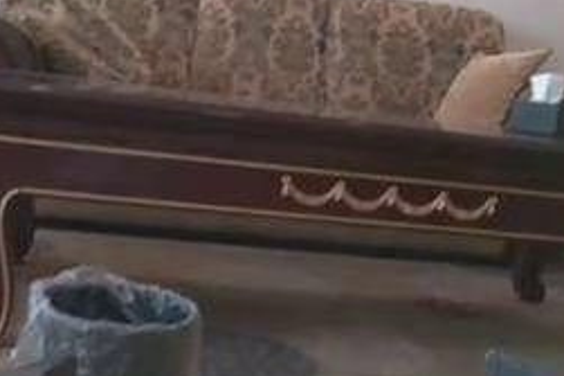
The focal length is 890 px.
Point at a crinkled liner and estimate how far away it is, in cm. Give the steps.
Position in the image: (131, 334)
Opposite edges: (31, 319), (197, 367)
Span in pixels = √((197 - 31)² + (367 - 319)²) = 173 px
Physical span ≈ 22.5 cm
Depth = focal length × physical span / span in pixels = 890 × 22.5 / 173 = 115.8 cm
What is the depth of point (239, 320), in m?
2.107
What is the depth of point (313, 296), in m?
2.447
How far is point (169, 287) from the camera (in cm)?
231.5
